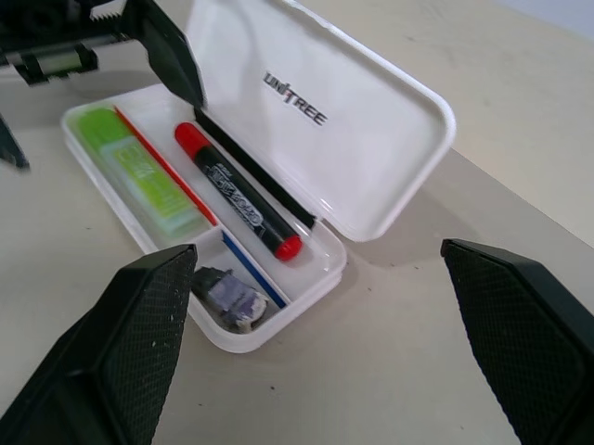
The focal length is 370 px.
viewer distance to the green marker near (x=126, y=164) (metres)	0.220
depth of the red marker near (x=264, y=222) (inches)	8.2
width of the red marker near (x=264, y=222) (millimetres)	16
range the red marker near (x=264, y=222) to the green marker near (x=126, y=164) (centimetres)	9.2
